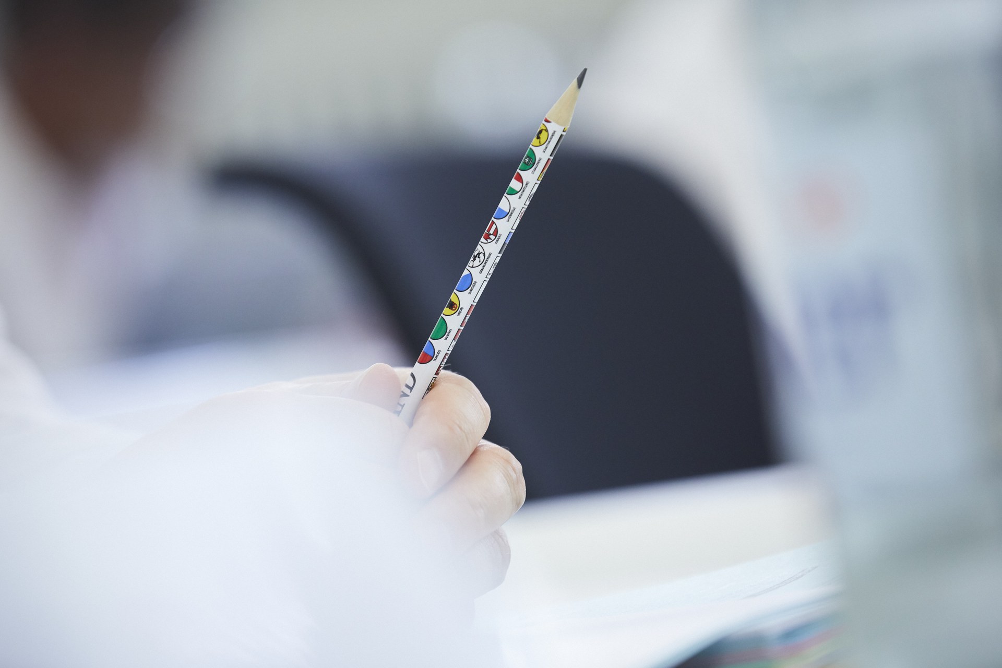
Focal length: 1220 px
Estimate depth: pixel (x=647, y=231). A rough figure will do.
Approximately 95cm
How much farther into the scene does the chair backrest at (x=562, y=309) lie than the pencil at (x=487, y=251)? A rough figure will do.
Approximately 51cm
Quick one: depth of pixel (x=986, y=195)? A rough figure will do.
Approximately 44cm
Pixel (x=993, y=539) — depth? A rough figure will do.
Approximately 41cm
